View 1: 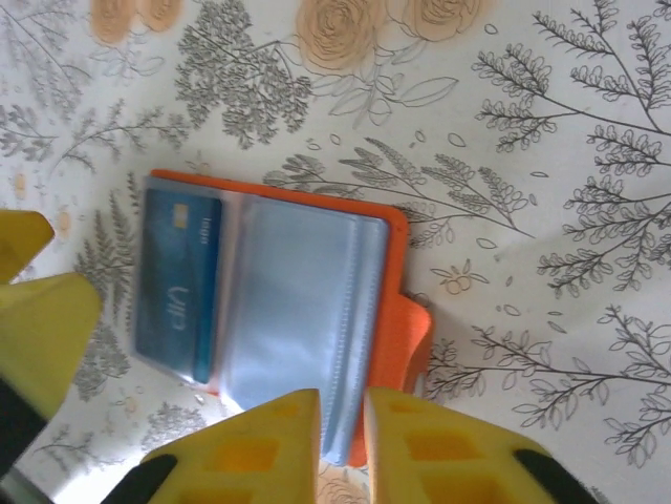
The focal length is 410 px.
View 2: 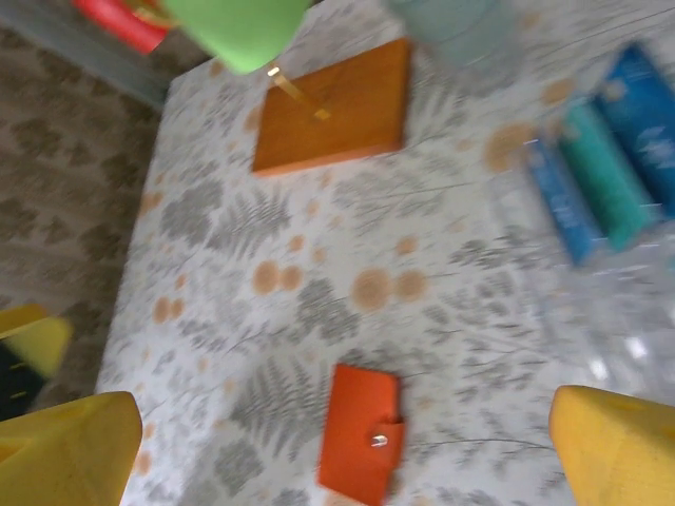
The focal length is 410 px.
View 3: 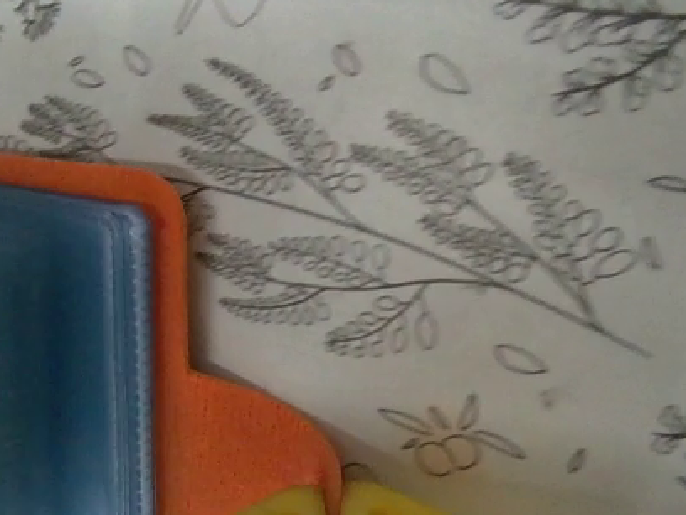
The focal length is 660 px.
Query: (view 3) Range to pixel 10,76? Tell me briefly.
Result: Close to 0.110 m.
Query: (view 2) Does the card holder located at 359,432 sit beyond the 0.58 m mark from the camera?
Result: no
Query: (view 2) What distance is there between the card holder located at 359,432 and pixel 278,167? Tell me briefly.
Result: Somewhere around 0.308 m.
